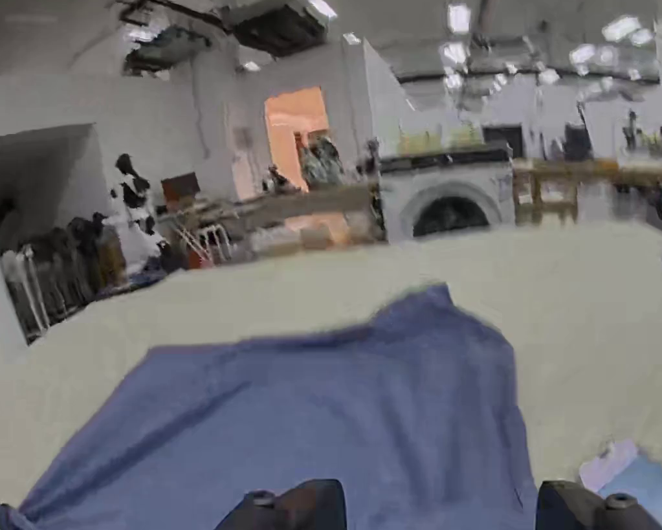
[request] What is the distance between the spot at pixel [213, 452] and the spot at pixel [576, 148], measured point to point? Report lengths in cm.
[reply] around 224.0 cm
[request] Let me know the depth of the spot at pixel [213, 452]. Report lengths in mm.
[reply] around 392 mm
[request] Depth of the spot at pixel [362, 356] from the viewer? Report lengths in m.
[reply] around 0.512 m
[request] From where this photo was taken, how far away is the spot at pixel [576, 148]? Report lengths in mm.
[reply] around 1750 mm
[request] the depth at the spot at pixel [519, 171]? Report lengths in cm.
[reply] around 145.6 cm
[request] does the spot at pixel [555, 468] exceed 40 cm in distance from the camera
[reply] no
